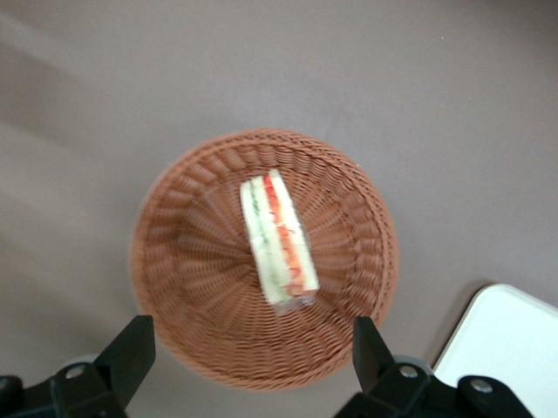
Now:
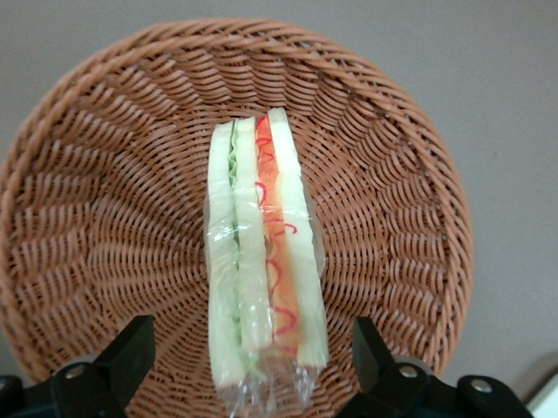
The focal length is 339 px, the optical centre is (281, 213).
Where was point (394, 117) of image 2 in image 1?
[335, 165]
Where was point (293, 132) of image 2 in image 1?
[284, 179]
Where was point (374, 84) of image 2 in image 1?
[322, 150]
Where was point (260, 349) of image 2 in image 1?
[286, 286]
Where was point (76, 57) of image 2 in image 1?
[152, 157]
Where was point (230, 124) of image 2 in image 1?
[248, 181]
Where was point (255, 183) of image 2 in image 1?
[269, 212]
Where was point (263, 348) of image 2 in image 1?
[287, 285]
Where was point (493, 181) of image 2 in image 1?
[408, 184]
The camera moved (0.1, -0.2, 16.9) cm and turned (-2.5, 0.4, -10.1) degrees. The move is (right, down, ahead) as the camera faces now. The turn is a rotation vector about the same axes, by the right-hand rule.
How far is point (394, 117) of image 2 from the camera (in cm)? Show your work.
Match in image 1: (335, 165)
Lens distortion: small
Without the rotation = (335, 165) rotated by (2.5, -0.4, 10.1) degrees = (342, 160)
Disparity in x = 342 - 394 = -52 px
Pixels from centre = 342 - 281 = 61 px
Depth = (focal length * move right - pixels from centre * move ahead) / disparity = (339 * 0.1 - 61 * 16.9) / (-52) = (33.9 - 1030.9) / (-52) = -997 / (-52) = 19.2 cm
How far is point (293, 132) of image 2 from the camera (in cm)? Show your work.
Match in image 1: (284, 179)
Lens distortion: small
Without the rotation = (284, 179) rotated by (2.5, -0.4, 10.1) degrees = (289, 165)
Disparity in y = 165 - 132 = 33 px
Pixels from centre = 165 - 213 = -48 px
Depth = (focal length * move down - pixels from centre * move ahead) / disparity = (339 * (-0.2) - (-48) * 16.9) / 33 = (-67.8 - (-811.2)) / 33 = 743.4 / 33 = 22.5 cm
